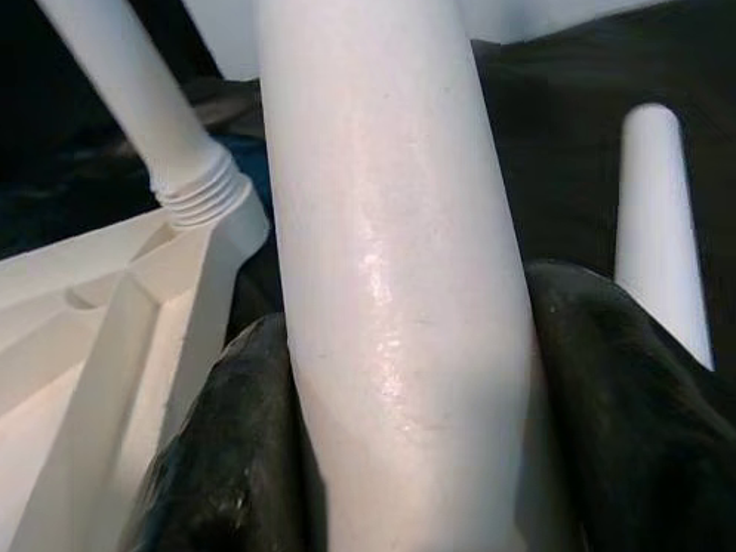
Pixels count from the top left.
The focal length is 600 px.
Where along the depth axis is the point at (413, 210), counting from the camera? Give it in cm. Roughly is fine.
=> 8
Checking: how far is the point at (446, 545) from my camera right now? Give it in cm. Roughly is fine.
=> 7
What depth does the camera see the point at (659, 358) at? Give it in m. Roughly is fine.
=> 0.06
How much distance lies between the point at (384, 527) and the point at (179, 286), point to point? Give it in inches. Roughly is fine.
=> 11
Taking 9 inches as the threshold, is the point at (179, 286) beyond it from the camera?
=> yes
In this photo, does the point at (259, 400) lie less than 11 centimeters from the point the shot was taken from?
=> yes
